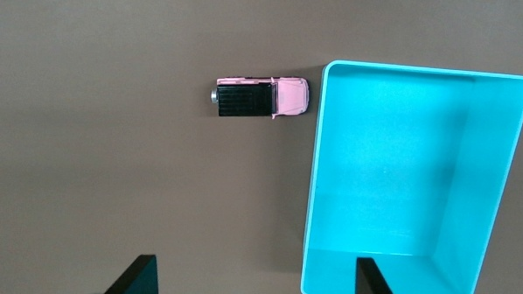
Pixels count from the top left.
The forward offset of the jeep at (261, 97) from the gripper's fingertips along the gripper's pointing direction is 0.299 meters.
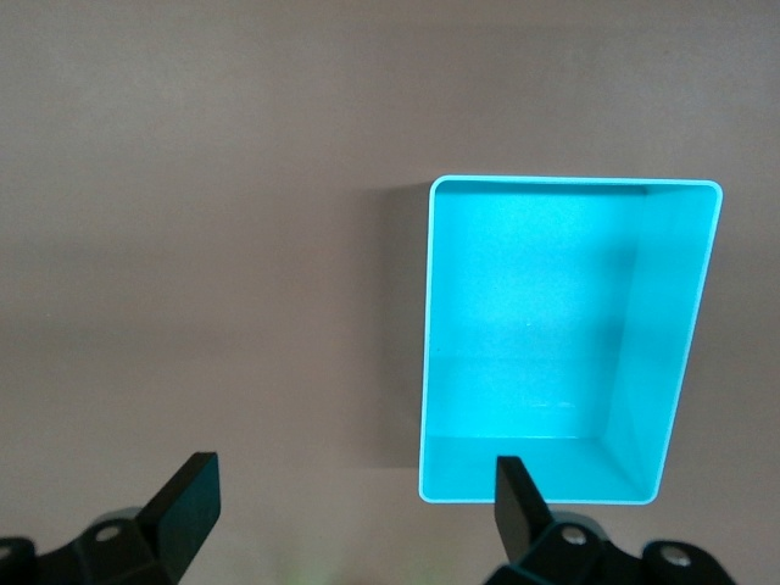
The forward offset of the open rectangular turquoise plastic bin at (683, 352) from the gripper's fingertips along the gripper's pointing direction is 0.255 meters.
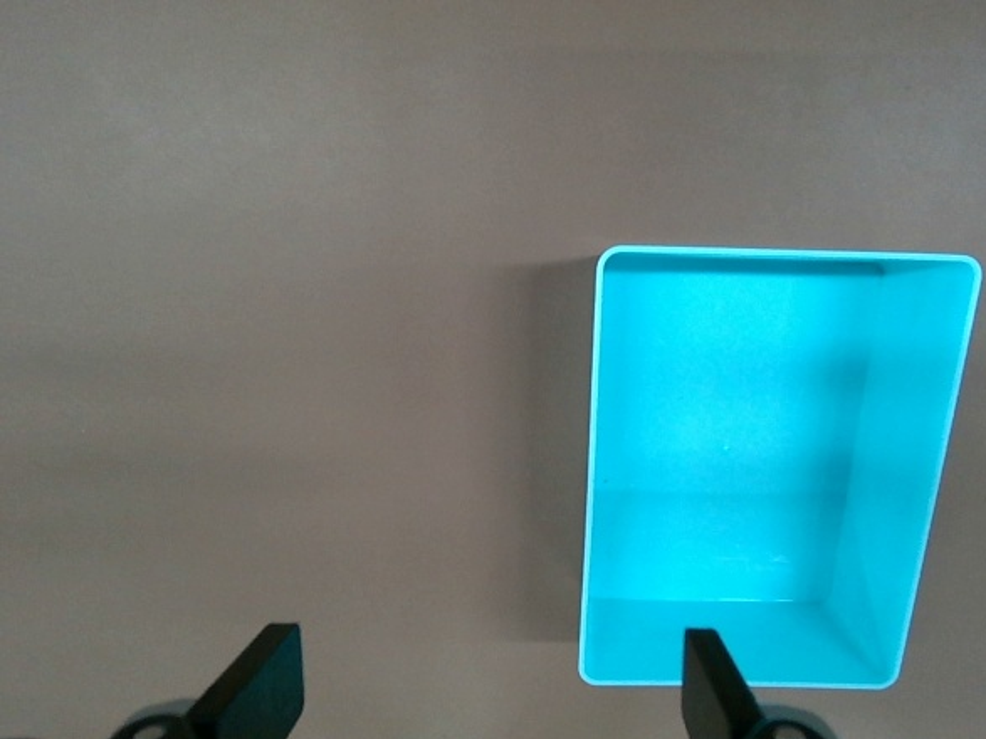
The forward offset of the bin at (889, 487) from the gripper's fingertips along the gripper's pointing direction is 0.316 meters.
